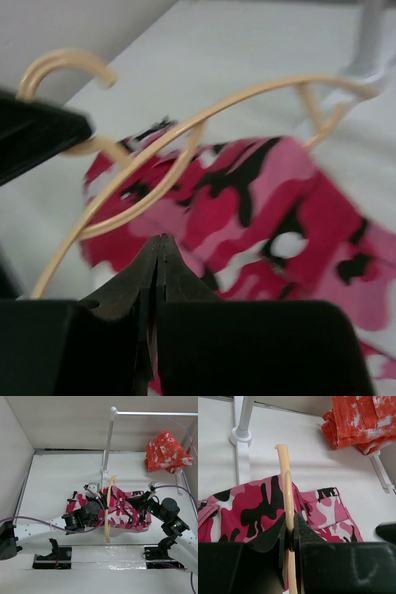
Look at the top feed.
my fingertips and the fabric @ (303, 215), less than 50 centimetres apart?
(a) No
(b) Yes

b

